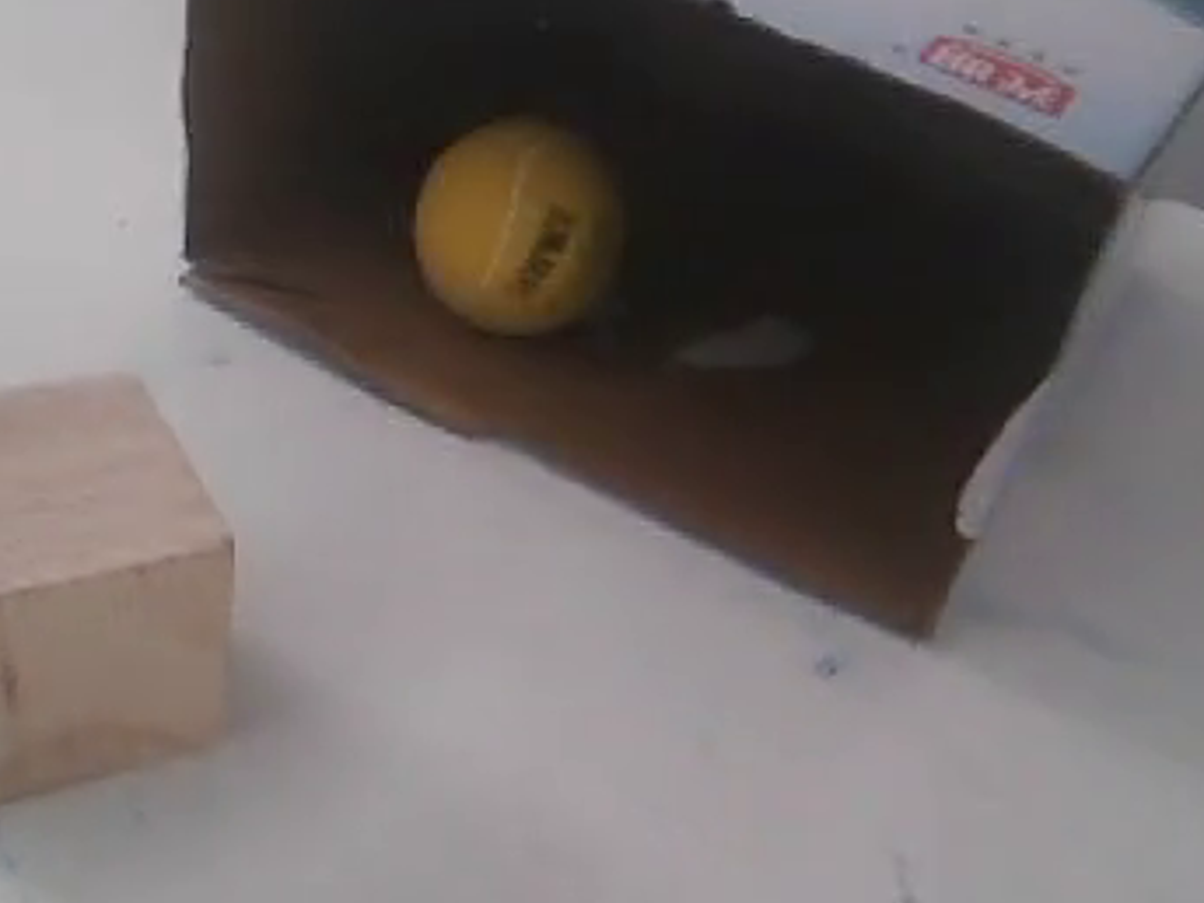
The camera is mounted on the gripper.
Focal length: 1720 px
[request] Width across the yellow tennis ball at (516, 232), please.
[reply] 5.6 cm.
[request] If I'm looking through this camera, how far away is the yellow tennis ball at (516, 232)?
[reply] 46.7 cm.
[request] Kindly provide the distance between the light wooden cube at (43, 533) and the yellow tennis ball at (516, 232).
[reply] 19.2 cm.
